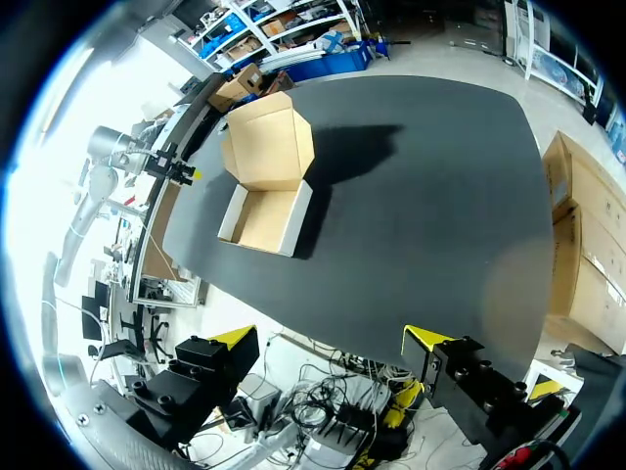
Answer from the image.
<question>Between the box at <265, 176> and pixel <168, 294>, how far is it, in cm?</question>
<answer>238.7 cm.</answer>
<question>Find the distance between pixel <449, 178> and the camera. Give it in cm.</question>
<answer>30.7 cm.</answer>
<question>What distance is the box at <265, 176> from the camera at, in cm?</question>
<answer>41.4 cm.</answer>
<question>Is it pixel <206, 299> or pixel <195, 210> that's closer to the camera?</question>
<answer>Pixel <195, 210>.</answer>
